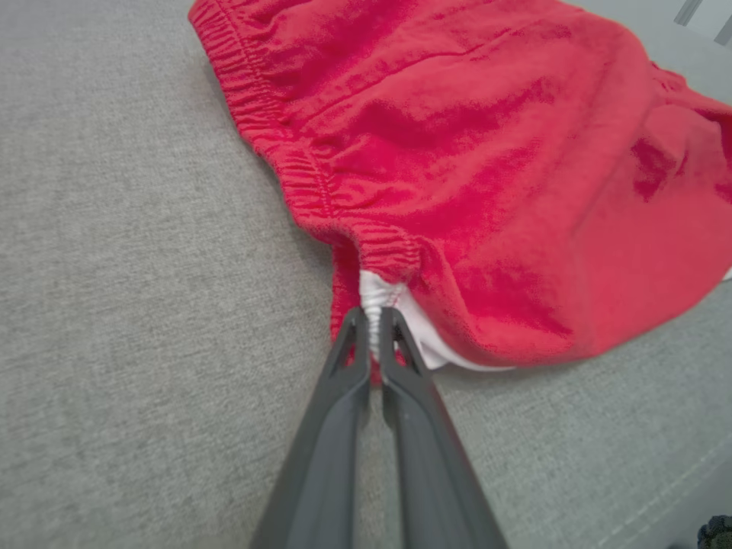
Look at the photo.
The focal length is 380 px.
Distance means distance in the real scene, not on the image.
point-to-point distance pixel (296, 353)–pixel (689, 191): 19.7 centimeters
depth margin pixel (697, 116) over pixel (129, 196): 4.0 centimeters
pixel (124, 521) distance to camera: 8.5 centimeters
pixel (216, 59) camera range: 15.0 centimeters
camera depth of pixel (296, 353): 11.1 centimeters
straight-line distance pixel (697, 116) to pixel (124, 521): 26.8 centimeters
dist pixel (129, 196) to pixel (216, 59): 6.6 centimeters
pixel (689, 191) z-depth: 17.1 centimeters
